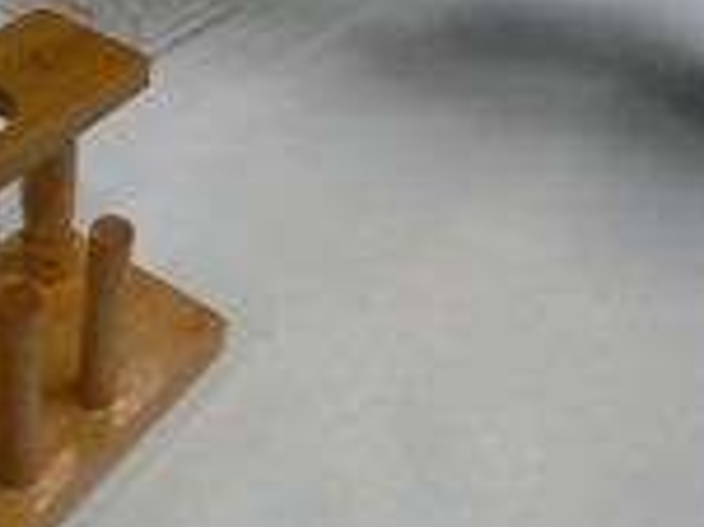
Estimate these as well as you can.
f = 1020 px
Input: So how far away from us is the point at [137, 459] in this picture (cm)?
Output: 25.7 centimetres.
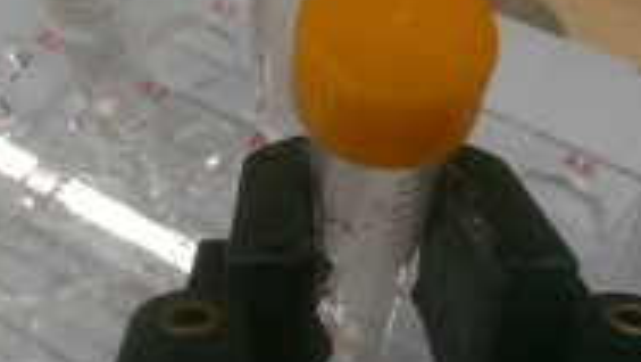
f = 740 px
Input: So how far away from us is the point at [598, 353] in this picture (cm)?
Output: 6.7 centimetres.
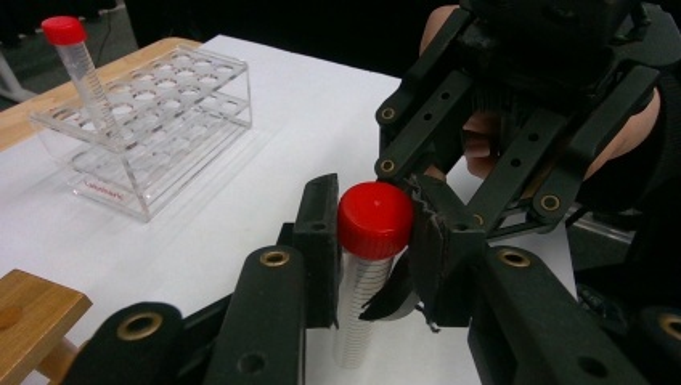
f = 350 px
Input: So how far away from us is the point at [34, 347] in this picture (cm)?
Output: 12.3 centimetres.
